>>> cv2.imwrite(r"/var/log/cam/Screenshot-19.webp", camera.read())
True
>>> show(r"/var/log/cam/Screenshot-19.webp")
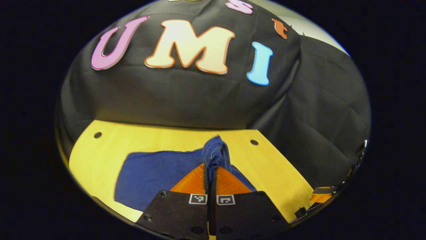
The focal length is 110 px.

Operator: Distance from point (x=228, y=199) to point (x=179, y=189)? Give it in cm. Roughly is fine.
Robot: The real-world distance between point (x=179, y=189) and point (x=228, y=199) is approximately 4 centimetres.
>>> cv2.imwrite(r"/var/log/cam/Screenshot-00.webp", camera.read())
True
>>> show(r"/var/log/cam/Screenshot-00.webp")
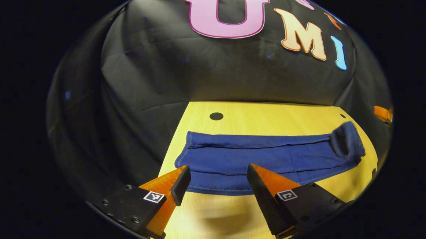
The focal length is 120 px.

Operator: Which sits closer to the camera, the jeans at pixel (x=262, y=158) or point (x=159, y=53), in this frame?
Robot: Measured from the camera, the closer of the jeans at pixel (x=262, y=158) and point (x=159, y=53) is the jeans at pixel (x=262, y=158).
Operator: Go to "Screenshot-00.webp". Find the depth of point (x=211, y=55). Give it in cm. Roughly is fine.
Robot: The camera's distance to point (x=211, y=55) comes out to 41 centimetres.
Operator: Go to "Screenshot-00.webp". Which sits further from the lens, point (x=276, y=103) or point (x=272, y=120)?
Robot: Of point (x=272, y=120) and point (x=276, y=103), the one sitting further away is point (x=276, y=103).
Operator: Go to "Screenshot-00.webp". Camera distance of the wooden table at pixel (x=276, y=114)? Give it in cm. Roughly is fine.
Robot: Seen from the camera, the wooden table at pixel (x=276, y=114) lies at a depth of 47 centimetres.
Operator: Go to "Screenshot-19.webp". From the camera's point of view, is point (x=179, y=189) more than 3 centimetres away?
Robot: Yep.
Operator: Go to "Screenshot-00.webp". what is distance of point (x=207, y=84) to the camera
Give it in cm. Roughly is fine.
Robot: Along the camera's viewing axis, point (x=207, y=84) is 52 centimetres out.
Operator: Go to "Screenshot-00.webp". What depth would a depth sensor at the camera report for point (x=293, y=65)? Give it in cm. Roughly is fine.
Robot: The distance between the lens and point (x=293, y=65) is 38 centimetres.
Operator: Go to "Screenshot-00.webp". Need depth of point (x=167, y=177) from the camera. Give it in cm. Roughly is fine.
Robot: The camera is separated from point (x=167, y=177) by 11 centimetres.
